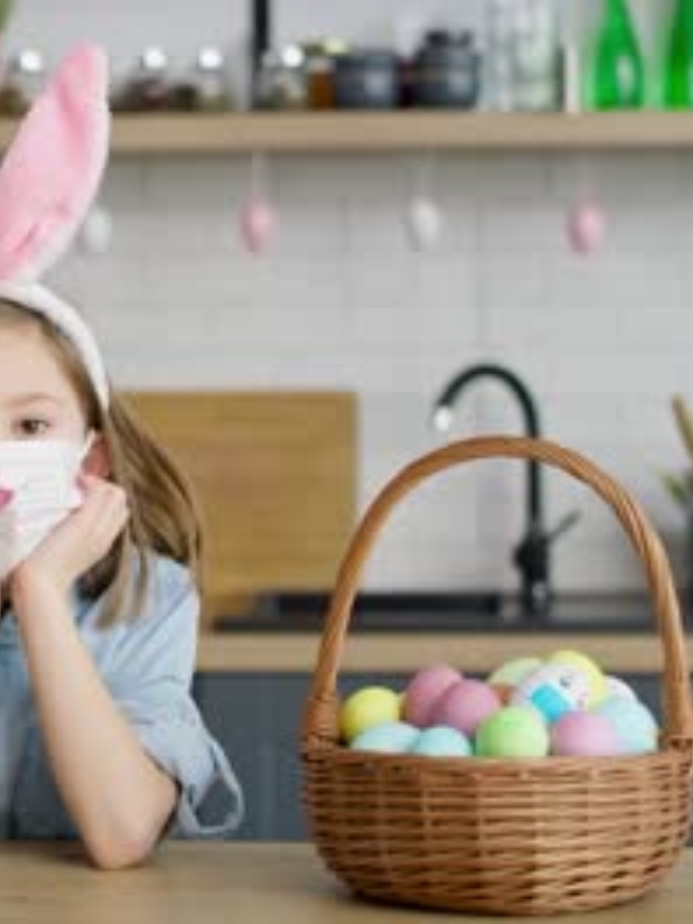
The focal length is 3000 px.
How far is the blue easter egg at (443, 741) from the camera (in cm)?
214.1
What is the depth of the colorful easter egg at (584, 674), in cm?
220.7
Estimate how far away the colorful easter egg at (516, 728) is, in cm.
211.9
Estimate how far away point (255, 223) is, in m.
4.906
